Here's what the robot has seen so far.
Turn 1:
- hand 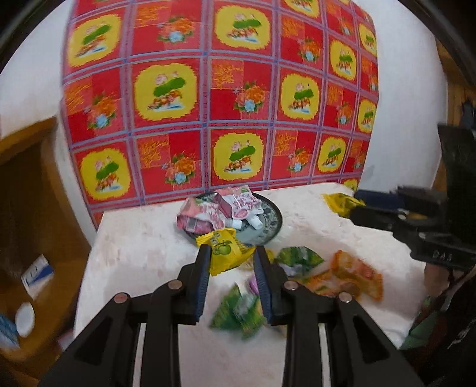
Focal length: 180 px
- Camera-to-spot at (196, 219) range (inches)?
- The camera is 10.6 in from the spot at (196, 219).
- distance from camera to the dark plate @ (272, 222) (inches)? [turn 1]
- Approximately 12.3 in.
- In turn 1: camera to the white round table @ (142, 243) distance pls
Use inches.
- It's about 10.6 in away.
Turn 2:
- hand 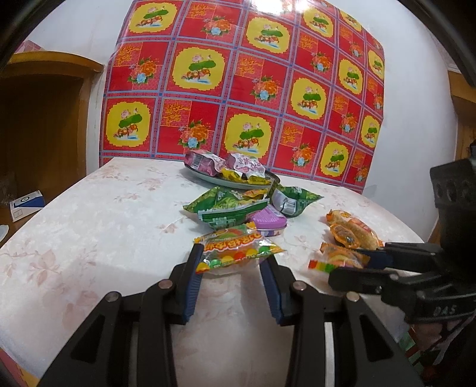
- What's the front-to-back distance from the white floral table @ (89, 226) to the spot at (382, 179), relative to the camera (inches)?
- That's about 17.9 in.
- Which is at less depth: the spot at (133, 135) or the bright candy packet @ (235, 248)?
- The bright candy packet @ (235, 248) is in front.
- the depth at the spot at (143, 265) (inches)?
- Its depth is about 4.3 in.
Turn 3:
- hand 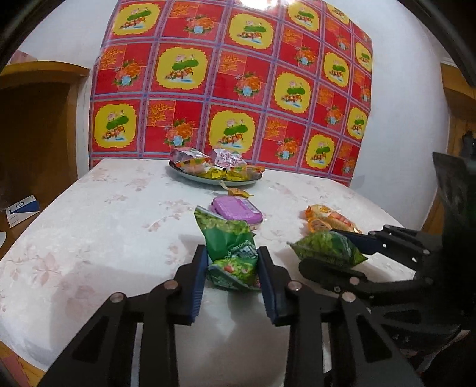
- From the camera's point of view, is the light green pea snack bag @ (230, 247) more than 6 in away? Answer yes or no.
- No
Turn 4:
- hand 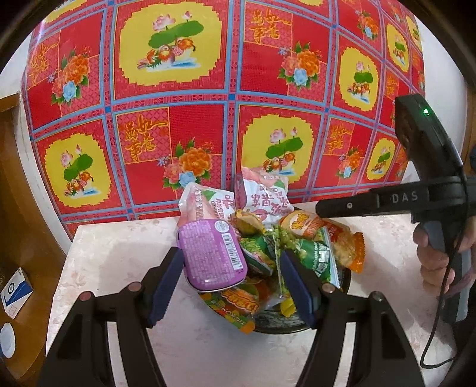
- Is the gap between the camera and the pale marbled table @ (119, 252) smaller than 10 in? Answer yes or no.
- Yes
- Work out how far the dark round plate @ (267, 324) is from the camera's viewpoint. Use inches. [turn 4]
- The dark round plate @ (267, 324) sits about 4.6 in away.
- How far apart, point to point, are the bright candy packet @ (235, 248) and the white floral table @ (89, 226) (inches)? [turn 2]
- Just about 5.2 in.
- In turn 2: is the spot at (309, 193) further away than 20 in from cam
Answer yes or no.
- No
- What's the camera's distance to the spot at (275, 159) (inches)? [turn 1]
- I'd estimate 16.6 in.
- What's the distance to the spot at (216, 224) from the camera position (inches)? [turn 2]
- Close to 5.6 in.
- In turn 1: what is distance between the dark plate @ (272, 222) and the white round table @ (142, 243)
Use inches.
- About 8.8 in.
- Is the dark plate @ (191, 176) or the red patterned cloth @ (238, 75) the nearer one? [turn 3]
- The dark plate is nearer the lens.
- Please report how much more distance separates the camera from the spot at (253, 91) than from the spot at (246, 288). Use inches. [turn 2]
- 10.3 in more distance.
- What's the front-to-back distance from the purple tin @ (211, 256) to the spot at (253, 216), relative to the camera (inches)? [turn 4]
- Close to 1.7 in.
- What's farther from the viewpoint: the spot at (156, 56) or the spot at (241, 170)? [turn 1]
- Probably the spot at (241, 170).
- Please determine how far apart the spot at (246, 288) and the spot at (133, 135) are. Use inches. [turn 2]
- About 16.3 in, straight-line.
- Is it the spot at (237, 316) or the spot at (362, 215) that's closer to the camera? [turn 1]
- The spot at (362, 215) is in front.
